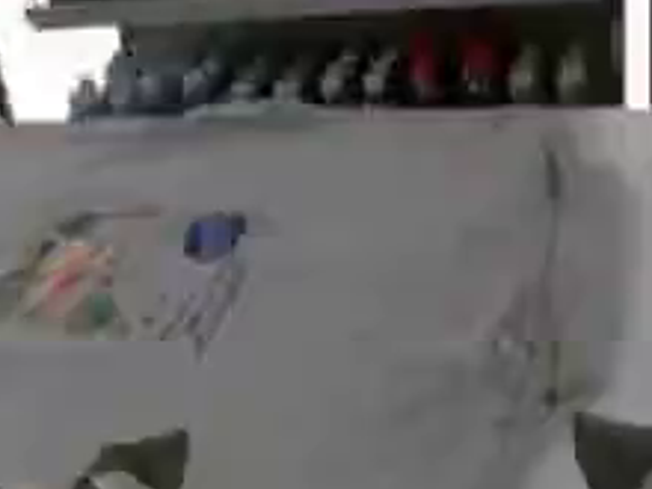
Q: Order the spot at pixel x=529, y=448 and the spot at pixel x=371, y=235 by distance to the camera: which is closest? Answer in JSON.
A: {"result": "spot at pixel x=529, y=448"}
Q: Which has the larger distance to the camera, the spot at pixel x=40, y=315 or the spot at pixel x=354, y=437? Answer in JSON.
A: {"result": "spot at pixel x=40, y=315"}
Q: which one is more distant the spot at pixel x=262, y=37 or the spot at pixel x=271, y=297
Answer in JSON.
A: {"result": "spot at pixel x=262, y=37"}
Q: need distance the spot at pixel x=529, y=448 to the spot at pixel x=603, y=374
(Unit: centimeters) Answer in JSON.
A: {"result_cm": 5.4}
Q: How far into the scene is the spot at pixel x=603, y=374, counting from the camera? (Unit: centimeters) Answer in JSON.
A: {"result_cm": 38.9}
